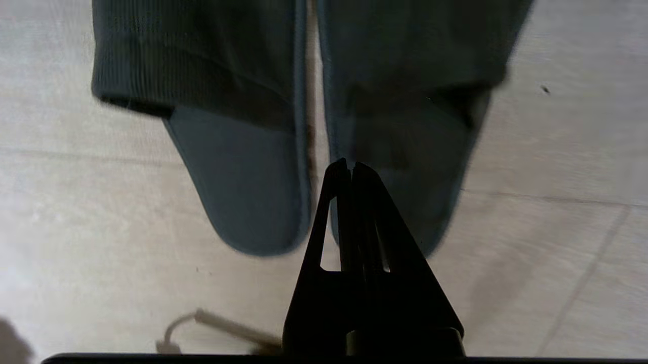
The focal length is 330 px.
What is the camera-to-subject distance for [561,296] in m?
0.246

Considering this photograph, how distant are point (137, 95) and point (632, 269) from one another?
33.0 centimetres

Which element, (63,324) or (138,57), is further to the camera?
(63,324)

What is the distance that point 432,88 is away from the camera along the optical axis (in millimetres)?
173

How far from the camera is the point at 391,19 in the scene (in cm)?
16.4

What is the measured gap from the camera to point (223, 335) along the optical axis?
12.33 inches

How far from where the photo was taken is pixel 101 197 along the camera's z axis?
242 mm

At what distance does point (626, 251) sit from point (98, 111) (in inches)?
14.17

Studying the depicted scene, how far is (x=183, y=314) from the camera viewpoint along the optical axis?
11.90 inches

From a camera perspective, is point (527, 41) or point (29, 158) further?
point (29, 158)

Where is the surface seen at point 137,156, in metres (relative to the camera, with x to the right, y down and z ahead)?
(-0.128, -0.018, 0.222)

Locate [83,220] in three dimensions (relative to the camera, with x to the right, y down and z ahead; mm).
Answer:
(-189, 29, 255)

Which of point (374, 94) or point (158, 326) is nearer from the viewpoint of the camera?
point (374, 94)

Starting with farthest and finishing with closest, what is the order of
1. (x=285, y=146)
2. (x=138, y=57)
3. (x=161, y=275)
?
(x=161, y=275) → (x=285, y=146) → (x=138, y=57)

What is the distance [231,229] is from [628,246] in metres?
0.273

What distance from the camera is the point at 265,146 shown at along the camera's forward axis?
0.205 m

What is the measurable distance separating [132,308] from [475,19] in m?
0.350

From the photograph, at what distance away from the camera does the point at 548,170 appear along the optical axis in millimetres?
199

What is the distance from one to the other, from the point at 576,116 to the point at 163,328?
37.1cm

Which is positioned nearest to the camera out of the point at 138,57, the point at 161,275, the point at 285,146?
the point at 138,57

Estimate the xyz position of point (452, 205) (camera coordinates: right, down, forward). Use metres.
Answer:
(0.083, 0.014, 0.215)

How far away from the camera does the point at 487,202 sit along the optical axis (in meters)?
0.214

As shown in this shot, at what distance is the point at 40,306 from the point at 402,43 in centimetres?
39.5
